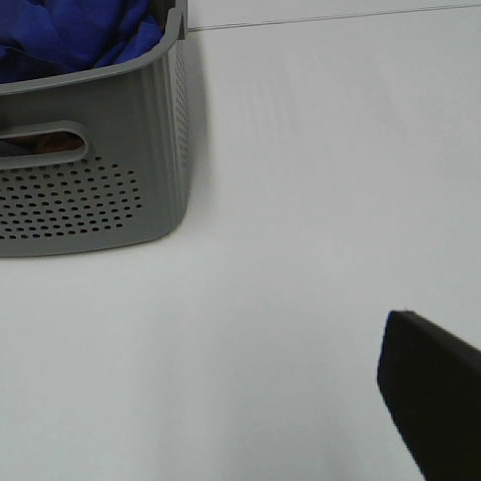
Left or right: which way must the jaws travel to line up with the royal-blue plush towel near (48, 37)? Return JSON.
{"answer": "left"}
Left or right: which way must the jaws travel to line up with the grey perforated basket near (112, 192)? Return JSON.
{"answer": "left"}
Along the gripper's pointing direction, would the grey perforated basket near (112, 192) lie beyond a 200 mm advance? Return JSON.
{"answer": true}
